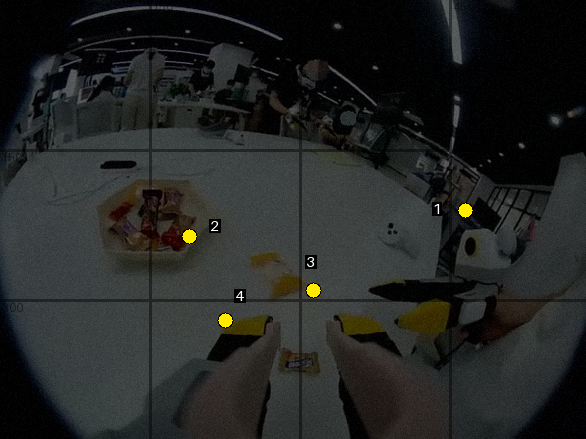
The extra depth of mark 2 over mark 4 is 3 inches.
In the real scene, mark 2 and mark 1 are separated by 145 inches, point to point.
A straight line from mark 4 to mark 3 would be 5 inches long.
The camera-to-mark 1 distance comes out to 94 inches.
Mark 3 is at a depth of 10 inches.
